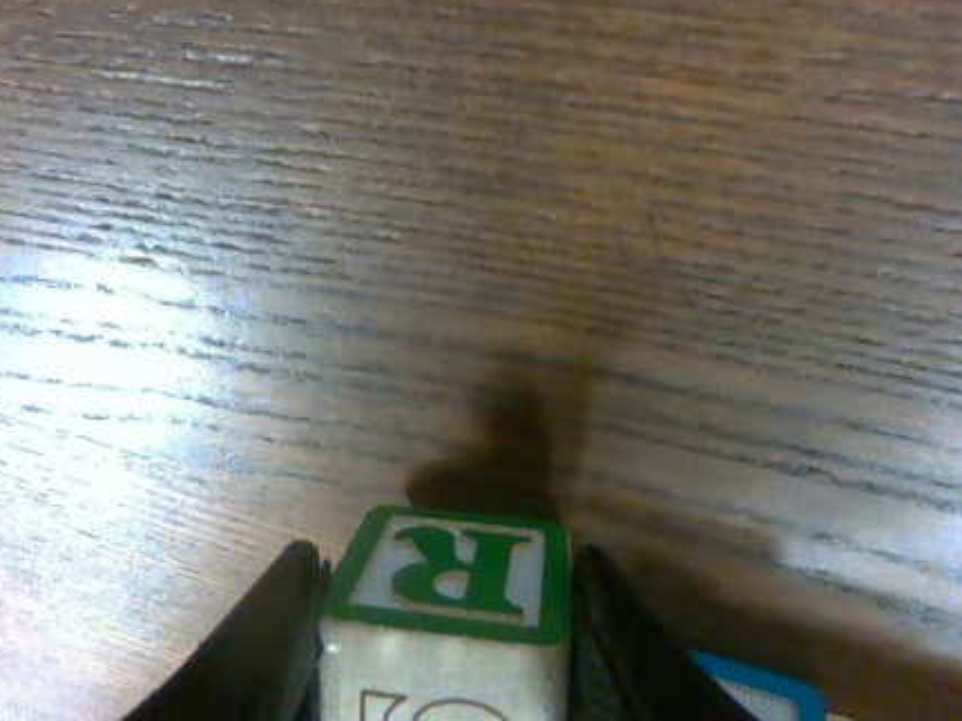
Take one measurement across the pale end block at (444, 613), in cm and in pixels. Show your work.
True span ≈ 2.7 cm
Edge pixels: (326, 613), (570, 613)
Span in the image = 570 - 326 = 244 px
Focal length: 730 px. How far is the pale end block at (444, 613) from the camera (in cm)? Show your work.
Distance from the camera = focal length · true span / span in the image = 730 · 2.7 / 244 = 8.1 cm
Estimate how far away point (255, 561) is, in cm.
13.4
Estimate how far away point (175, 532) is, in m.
0.136
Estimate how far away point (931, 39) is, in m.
0.070
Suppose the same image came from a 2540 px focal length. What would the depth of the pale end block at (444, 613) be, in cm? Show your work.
Distance from the camera = focal length · true span / span in the image = 2540 · 2.7 / 244 = 28.1 cm
